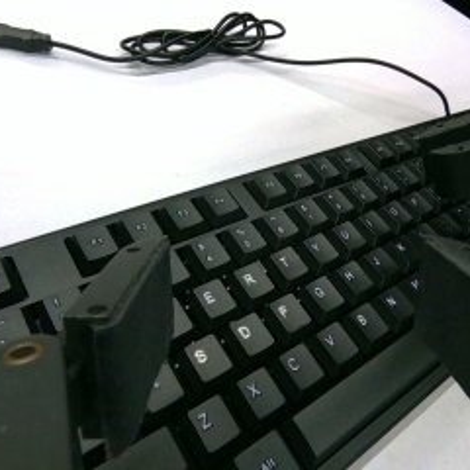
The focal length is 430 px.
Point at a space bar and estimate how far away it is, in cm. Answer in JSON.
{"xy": [343, 410], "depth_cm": 15.0}
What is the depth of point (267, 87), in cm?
31.1
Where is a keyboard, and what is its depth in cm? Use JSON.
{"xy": [300, 367], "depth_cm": 15.4}
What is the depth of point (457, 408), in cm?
18.3
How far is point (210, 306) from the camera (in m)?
0.16
